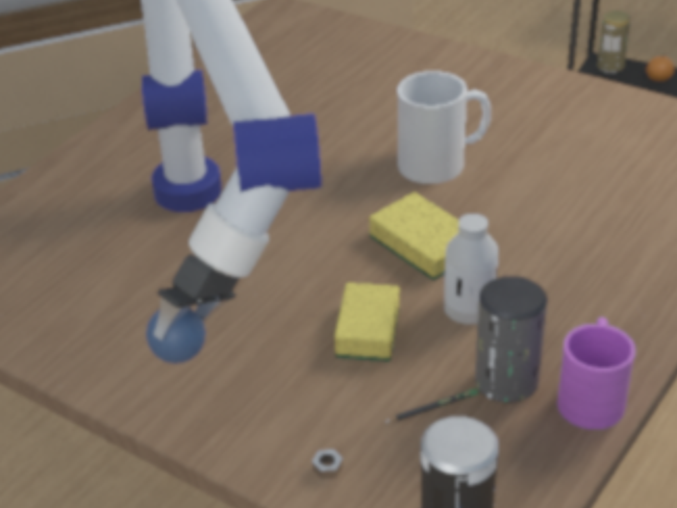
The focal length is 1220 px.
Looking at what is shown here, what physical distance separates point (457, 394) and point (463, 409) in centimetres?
1.7

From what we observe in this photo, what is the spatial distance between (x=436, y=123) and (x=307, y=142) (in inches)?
18.61

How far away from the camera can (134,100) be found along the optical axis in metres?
1.761

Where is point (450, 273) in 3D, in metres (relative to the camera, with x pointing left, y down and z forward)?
(-0.121, 0.022, 1.334)

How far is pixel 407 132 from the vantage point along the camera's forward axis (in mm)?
1541

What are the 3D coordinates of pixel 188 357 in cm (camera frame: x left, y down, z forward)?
(14.0, 9.7, 113.7)

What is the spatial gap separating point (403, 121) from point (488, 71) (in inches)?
11.43

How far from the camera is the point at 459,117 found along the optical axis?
5.017 feet

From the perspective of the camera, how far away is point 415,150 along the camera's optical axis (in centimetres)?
154.8

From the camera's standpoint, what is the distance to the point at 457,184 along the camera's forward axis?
156.9 centimetres

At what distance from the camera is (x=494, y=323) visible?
1202 millimetres

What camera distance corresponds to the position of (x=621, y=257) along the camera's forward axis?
1.444 metres

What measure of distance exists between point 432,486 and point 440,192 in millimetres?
565

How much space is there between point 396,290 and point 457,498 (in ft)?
1.144

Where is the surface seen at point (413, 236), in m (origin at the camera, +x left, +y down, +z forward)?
(-0.087, -0.020, 1.438)

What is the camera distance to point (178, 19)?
1.444m

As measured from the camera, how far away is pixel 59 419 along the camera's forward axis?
2.326m

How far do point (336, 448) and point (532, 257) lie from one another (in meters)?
0.373
